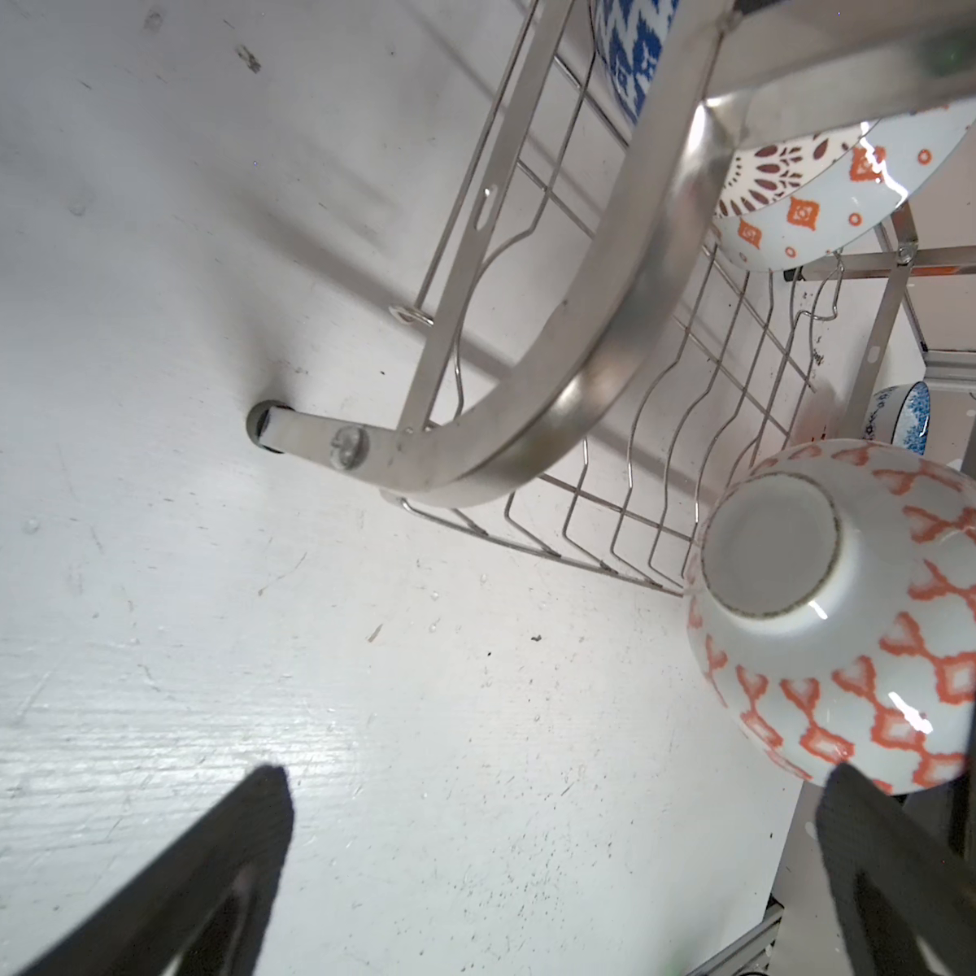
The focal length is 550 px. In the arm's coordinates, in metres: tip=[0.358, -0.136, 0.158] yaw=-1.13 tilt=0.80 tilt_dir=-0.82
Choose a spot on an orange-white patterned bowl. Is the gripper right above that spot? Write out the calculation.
Orange-white patterned bowl: pixel (865, 581)
Where the gripper would land: (255, 555)
Error right in the picture: about 0.108 m
Error up in the picture: about 0.008 m (as if seen from straight overhead; perspective puts the point's pixel below the landing spot)
Picture right, in the arm's axes = (cos(yaw), sin(yaw)) = (cos(-1.13), sin(-1.13)) = (0.427, -0.904)
Picture up, in the arm's axes = (-sin(yaw), cos(yaw)) = (0.904, 0.427)
Move = error right * picture right + error up * picture up = 0.108 * (0.427, -0.904) + 0.008 * (0.904, 0.427) = (0.053, -0.094) m
Goal = tip + move = (0.358, -0.136) + (0.053, -0.094) = (0.411, -0.230) m
Length of the move = sqrt(0.053^2 + (-0.094)^2) = 0.108 m
Lined up (within 0.02 m)? 0.108 >= 0.02, so no
